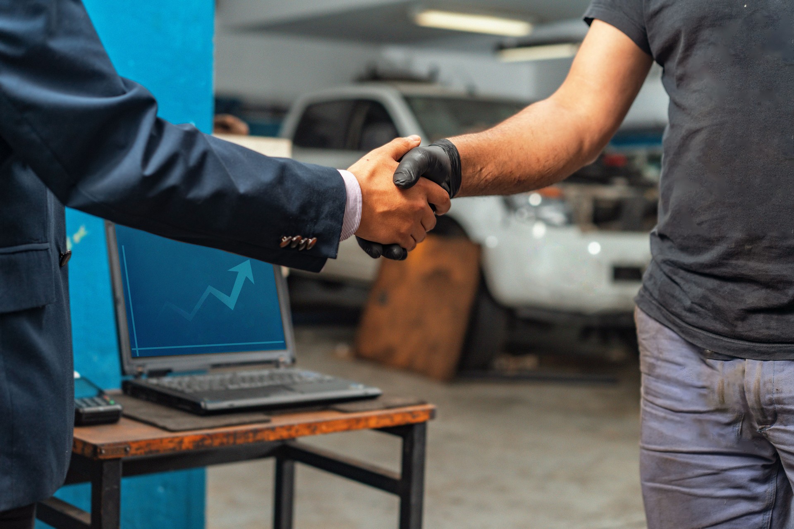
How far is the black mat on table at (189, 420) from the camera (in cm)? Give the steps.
Opposite edges: (111, 397), (269, 421)
Physical size ~ 25.5 cm
Size in pixels = sqrt((269 - 111)**2 + (421 - 397)**2) = 160 px
Focal length ~ 1610 px
Depth = focal length * physical size / size in pixels = 1610 * 25.5 / 160 = 256.6 cm
